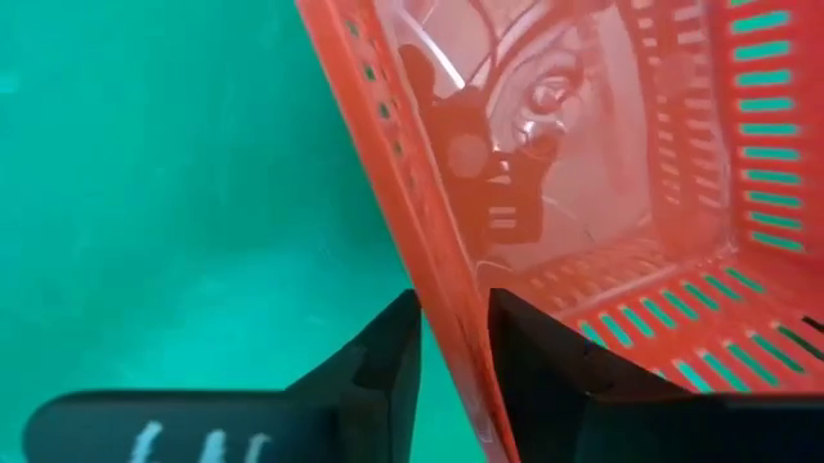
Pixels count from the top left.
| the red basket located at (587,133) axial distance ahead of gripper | 3cm |
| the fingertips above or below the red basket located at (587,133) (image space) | below |
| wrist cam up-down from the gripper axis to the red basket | 4cm up |
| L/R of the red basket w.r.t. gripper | right |
